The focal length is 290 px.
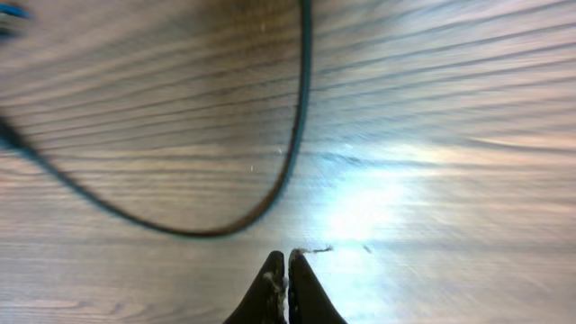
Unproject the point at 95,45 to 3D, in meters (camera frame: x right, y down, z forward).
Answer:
(-0.076, -0.046, 0.113)

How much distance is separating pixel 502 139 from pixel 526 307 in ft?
0.481

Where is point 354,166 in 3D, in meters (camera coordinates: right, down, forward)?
(0.030, 0.001, 0.135)

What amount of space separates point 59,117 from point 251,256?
131mm

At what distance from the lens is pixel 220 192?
0.157 meters

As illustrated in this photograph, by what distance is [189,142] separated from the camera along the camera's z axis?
0.454 ft

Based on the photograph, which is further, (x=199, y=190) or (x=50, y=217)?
(x=50, y=217)

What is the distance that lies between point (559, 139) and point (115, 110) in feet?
0.615

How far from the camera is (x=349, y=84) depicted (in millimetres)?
111

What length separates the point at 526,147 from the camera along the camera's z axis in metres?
0.119

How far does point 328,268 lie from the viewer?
0.191 m

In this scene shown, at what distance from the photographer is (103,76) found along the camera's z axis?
121 millimetres

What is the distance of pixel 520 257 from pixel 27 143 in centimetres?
27.4

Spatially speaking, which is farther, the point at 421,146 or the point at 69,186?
the point at 69,186

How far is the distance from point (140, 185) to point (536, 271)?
0.232 metres

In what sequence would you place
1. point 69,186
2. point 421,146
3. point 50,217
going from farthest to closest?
point 50,217, point 69,186, point 421,146

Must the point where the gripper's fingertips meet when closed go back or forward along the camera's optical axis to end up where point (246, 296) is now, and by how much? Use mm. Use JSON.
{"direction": "back", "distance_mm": 31}

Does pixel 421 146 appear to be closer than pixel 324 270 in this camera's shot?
Yes

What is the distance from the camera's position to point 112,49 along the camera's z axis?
0.114 meters

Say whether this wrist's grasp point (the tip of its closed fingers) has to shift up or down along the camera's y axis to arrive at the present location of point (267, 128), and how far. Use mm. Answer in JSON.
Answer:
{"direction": "up", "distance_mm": 49}

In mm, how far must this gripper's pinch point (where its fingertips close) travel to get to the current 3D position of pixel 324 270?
107

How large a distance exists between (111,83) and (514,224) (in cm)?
20.2

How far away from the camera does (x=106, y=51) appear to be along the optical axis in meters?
0.114

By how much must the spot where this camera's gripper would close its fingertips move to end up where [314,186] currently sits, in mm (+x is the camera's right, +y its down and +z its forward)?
(13, -22, 51)

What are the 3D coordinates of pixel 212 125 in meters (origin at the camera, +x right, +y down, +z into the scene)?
(-0.034, -0.017, 0.131)

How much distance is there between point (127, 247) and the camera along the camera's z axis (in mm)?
204

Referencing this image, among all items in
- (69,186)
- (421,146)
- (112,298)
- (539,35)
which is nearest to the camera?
(539,35)
